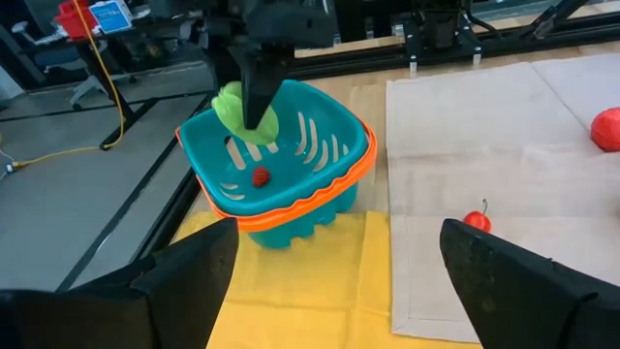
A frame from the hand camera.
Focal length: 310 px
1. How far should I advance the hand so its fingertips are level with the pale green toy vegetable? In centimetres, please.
20.7 centimetres
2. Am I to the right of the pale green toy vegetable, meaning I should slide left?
Yes
